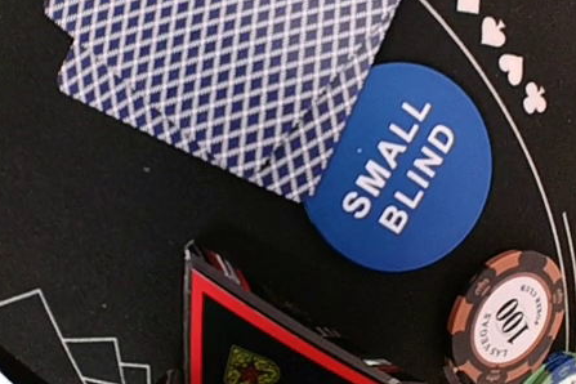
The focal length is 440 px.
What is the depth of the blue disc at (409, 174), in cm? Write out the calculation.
Physical span: about 4.8 cm
Edge pixels: (364, 266), (455, 84)
Apparent span = sqrt((455 - 364)^2 + (266 - 84)^2) = 203 px
Distance = focal length * physical span / apparent span = 440 * 4.8 / 203 = 10.4 cm
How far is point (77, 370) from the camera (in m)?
0.09
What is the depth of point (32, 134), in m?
0.08
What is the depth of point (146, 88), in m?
0.09
